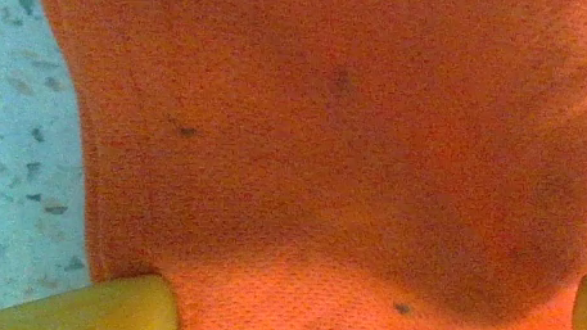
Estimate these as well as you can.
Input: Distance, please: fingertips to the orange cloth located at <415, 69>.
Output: about 4.4 centimeters
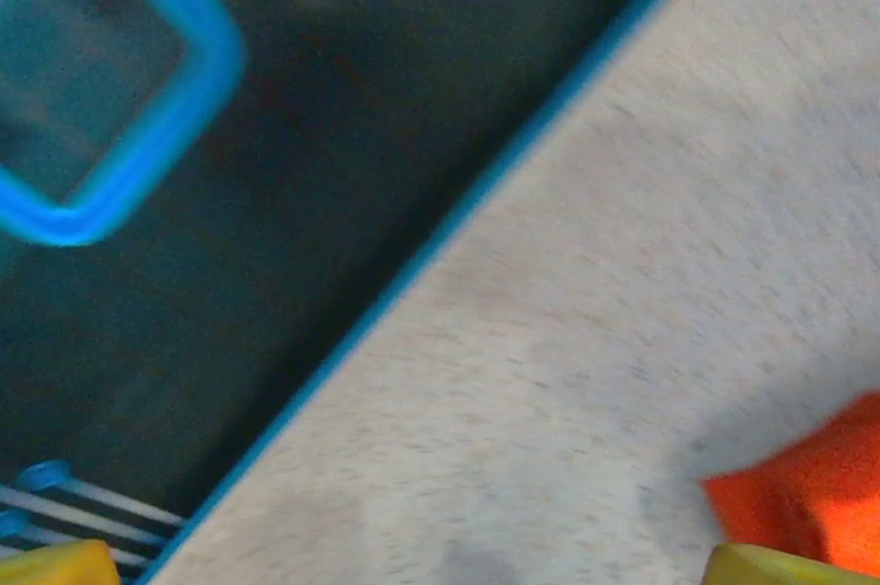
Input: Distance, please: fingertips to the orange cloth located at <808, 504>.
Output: about 12.0 centimeters
